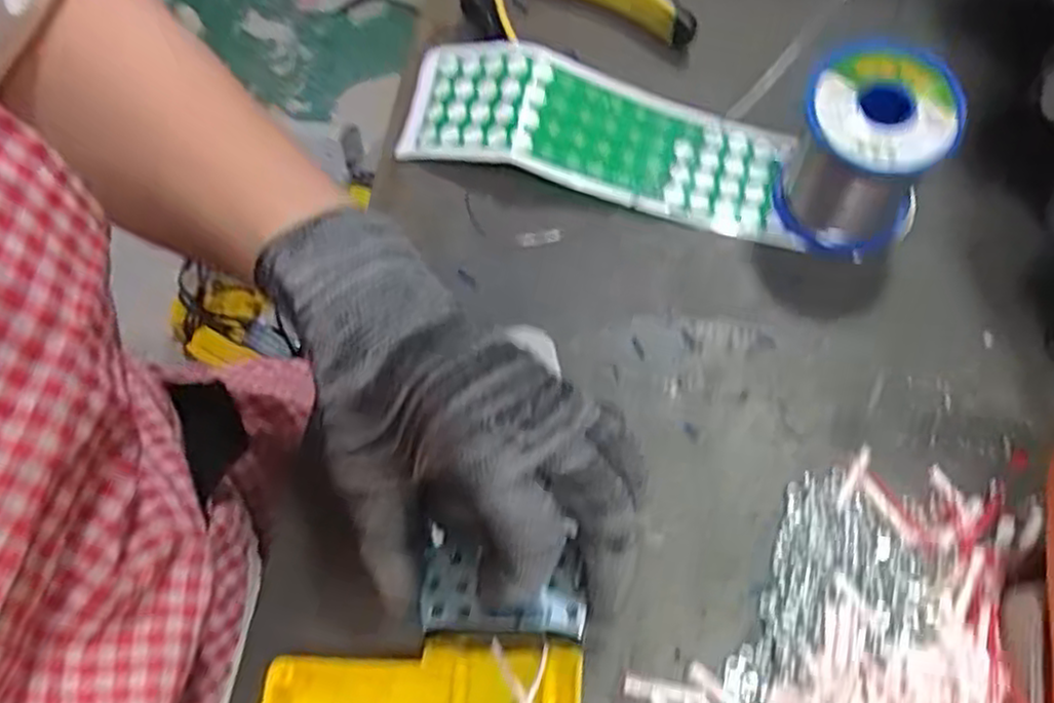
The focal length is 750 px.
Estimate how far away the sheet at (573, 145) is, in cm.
36.8
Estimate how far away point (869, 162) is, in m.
0.314
